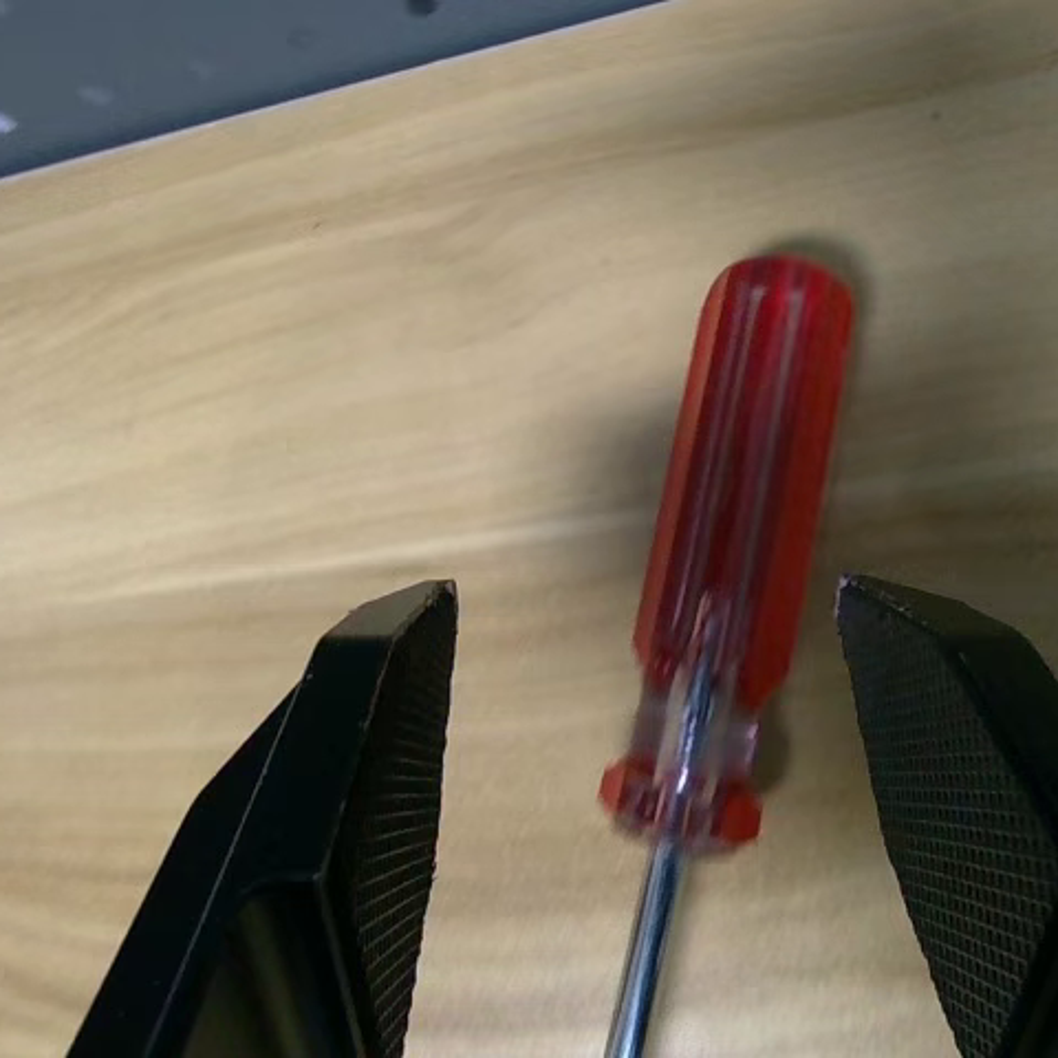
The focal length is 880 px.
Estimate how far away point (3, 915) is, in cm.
16.8
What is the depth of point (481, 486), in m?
0.155
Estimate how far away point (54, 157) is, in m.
0.236
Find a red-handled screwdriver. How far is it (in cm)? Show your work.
Position in the image: (735, 554)
Opposite edges: (636, 644), (785, 673)
Size in the image = √((785 − 636)² + (673 − 644)²) = 152 px
Actual size ≈ 2.2 cm
Distance from the camera = focal length × actual size / size in the image = 880 × 2.2 / 152 = 12.7 cm
